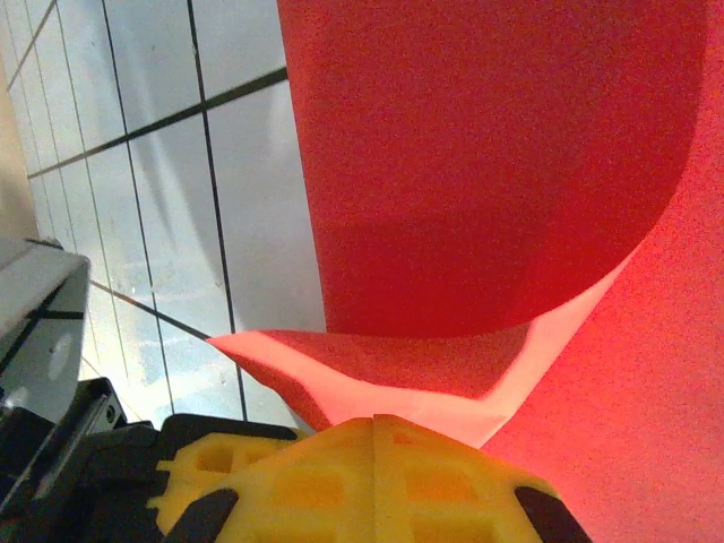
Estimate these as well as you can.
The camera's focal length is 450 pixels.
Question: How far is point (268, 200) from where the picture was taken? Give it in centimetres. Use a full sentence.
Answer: Looking through the camera, point (268, 200) is about 14.9 centimetres away.

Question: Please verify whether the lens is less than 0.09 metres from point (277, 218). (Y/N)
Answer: N

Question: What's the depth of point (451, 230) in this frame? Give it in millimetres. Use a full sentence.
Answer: Point (451, 230) has a depth from the camera of 97 millimetres.

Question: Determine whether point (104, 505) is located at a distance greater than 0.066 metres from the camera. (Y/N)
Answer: Y

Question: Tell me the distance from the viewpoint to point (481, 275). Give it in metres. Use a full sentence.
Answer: In camera coordinates, point (481, 275) has a depth of 0.094 metres.

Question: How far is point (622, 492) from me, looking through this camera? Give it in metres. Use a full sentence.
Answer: In camera coordinates, point (622, 492) has a depth of 0.080 metres.

